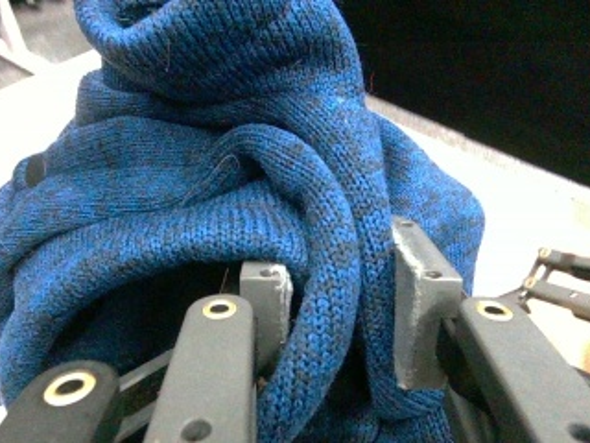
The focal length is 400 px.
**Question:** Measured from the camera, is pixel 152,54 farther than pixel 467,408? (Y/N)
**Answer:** Y

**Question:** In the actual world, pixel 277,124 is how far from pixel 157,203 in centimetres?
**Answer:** ~3.5 centimetres

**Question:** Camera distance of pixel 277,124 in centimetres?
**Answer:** Its depth is about 10.1 centimetres.

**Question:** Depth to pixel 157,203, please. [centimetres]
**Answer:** About 9.5 centimetres.

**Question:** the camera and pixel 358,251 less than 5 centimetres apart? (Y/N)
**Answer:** N

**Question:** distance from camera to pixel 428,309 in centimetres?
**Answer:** Depth: 7.8 centimetres.

